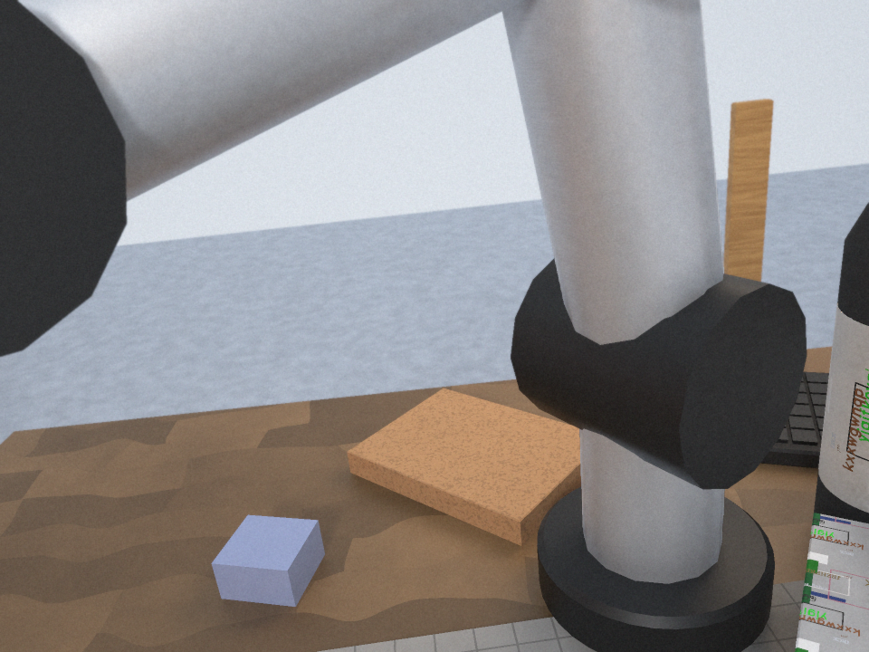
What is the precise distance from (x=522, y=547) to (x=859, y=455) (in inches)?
8.04

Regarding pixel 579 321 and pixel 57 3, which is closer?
pixel 57 3

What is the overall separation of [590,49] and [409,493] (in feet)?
1.169

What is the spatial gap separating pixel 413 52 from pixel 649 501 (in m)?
0.243

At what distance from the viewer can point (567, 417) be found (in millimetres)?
380

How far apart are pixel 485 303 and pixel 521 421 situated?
2.536m

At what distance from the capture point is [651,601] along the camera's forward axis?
0.368 metres

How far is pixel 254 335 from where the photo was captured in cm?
304.8

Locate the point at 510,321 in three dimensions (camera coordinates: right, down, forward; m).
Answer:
(0.307, -0.020, 2.895)

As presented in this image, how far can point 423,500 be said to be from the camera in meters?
0.521

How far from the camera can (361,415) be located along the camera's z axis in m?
0.657

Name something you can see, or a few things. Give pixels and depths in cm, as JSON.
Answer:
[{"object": "box", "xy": [475, 462], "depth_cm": 52.9}]

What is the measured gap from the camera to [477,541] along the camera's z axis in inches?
18.91

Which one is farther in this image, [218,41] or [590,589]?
[590,589]

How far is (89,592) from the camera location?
47.4cm

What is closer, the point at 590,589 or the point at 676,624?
the point at 676,624

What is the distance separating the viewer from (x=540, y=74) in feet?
0.918

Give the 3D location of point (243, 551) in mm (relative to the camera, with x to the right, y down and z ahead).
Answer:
(-120, 142, 452)
